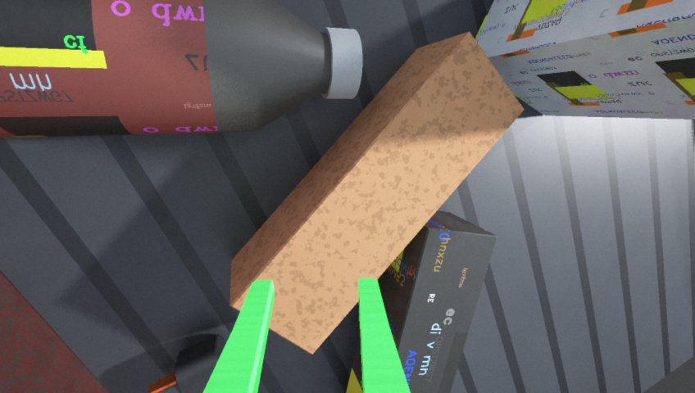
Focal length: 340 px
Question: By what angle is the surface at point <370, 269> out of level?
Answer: Approximately 0°

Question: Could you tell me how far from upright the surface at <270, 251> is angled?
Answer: Approximately 1°

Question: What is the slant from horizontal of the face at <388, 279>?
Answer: Approximately 90°

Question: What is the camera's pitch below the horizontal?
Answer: Approximately 68°

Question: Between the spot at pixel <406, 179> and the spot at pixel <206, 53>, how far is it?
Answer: Approximately 0.096m

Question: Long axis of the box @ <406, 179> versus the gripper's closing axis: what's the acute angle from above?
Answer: Approximately 46°

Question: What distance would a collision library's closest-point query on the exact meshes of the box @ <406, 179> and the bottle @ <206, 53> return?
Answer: Approximately 0.015m

